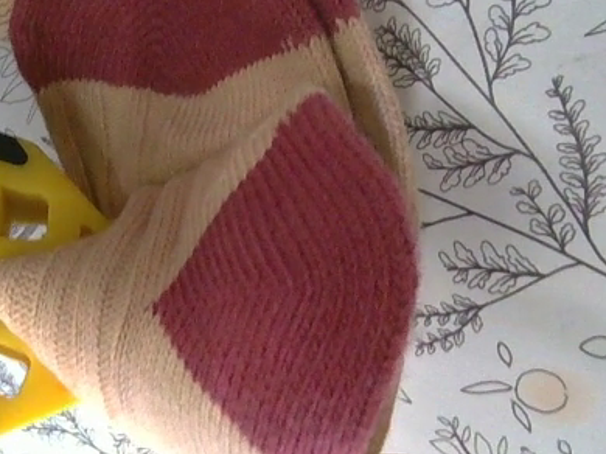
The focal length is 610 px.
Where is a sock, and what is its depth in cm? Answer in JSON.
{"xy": [233, 317], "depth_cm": 8.6}
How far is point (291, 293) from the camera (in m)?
0.085
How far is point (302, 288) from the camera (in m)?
0.087
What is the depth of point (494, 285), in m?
0.117
